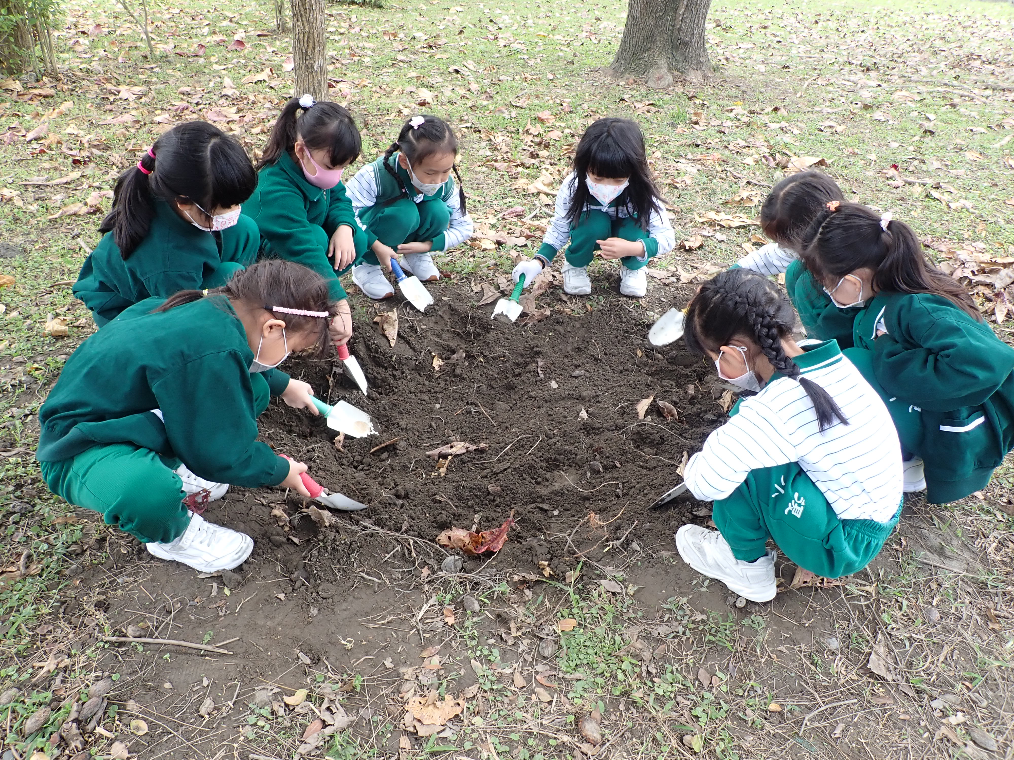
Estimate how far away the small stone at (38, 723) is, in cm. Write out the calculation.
Edges: (50, 707), (23, 735)
Real span ~ 10.9 cm
Span in the image = sqrt((50 - 23)**2 + (735 - 707)**2) = 39 px
Focal length ~ 680 px
Depth = focal length * real span / span in the image = 680 * 10.9 / 39 = 190.1 cm
